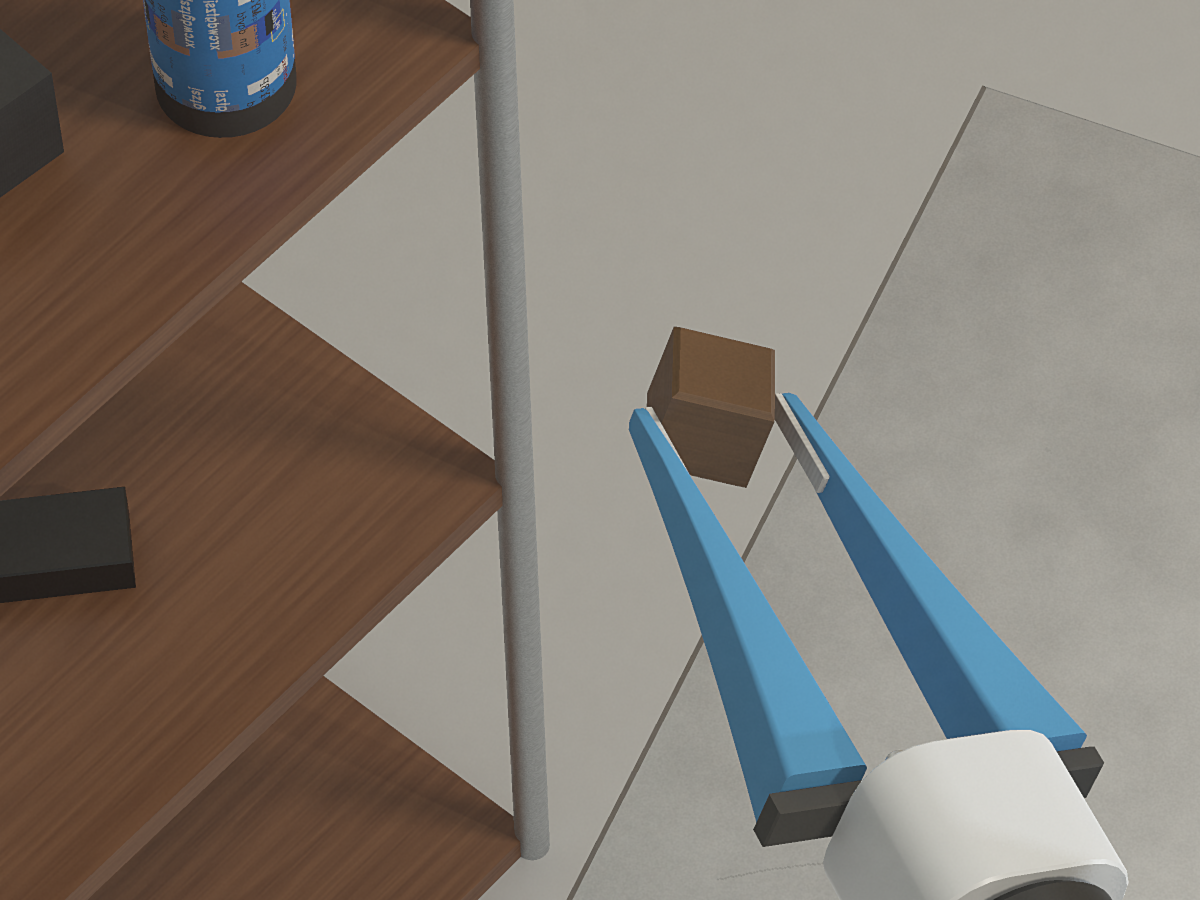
distance from camera to the spot at pixel (987, 770)?
[A] 0.7 meters [B] 0.4 meters [C] 0.2 meters [D] 1.1 meters
Answer:
[D]
Could you work out the distance between the spot at pixel (950, 748) and the spot at pixel (193, 0)?
[A] 1.5 meters [B] 0.8 meters
Answer:
[B]
the spot at pixel (950, 748) vs the spot at pixel (916, 704), which is further away
[A] the spot at pixel (950, 748) [B] the spot at pixel (916, 704)
Answer:
[B]
In three-dimensional space, how far apart are the spot at pixel (192, 786) and the spot at pixel (916, 704)?
[A] 1.9 meters [B] 1.2 meters [C] 0.8 meters [D] 0.5 meters
Answer:
[C]
State how much farther from the camera the spot at pixel (192, 786) is than the block at (715, 403).
[A] 0.9 meters [B] 0.6 meters [C] 1.3 meters
Answer:
[A]
is the spot at pixel (193, 0) further away than 1 meter from cam
[A] No [B] Yes
Answer:
[B]
Order the spot at pixel (1158, 236) and the spot at pixel (826, 292) by distance to the camera: which is closest?
[A] the spot at pixel (826, 292) [B] the spot at pixel (1158, 236)
Answer:
[B]
